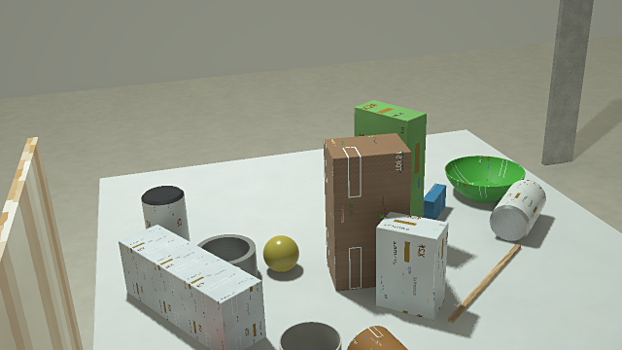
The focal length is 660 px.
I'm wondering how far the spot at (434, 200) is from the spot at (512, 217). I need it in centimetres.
Roughly 13.7 centimetres.
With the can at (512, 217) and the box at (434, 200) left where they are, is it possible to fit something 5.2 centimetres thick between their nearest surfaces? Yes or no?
Yes.
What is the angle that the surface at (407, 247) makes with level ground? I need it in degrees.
Roughly 90°.
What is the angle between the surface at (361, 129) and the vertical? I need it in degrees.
Roughly 0°.
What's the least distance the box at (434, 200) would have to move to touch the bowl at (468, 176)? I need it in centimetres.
Roughly 2.3 centimetres.
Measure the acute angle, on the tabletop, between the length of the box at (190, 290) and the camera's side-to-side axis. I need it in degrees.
Roughly 44°.
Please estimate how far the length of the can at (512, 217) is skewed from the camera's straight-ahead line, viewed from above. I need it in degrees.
Roughly 31°.
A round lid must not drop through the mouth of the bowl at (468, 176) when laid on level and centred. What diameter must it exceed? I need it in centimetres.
Roughly 14.5 centimetres.
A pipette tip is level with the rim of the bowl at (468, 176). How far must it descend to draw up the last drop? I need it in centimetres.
Roughly 4.2 centimetres.
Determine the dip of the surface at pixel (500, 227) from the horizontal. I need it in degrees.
Roughly 90°.
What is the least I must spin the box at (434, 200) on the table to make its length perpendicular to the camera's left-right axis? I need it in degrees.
Roughly 28°.
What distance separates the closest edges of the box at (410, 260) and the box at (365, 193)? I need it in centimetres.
Roughly 0.5 centimetres.
